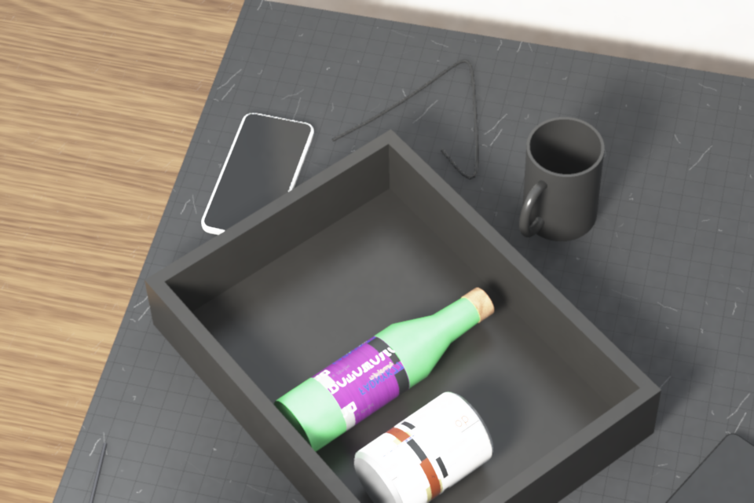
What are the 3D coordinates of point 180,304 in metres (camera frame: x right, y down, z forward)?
(-0.187, 0.050, 1.865)

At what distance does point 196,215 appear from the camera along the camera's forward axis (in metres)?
2.024

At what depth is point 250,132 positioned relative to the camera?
2078 millimetres

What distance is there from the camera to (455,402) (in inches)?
70.58

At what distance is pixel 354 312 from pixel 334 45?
1.184 ft

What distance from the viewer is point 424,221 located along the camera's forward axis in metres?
2.006

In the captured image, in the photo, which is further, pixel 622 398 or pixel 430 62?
pixel 430 62

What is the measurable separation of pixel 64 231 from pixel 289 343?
3.535 feet

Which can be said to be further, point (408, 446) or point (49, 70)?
point (49, 70)

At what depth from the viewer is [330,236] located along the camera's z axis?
200.0 cm

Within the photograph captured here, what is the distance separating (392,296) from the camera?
1.954 m

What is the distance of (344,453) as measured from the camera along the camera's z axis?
1.848m

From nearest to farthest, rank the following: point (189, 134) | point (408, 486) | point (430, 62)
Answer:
point (408, 486), point (430, 62), point (189, 134)

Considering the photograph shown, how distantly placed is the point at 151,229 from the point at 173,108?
23.6cm

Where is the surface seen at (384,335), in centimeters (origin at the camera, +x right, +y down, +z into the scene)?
(0.7, 7.9, 185.8)

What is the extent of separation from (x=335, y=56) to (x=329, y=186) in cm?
24.3

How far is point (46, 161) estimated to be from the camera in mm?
3006
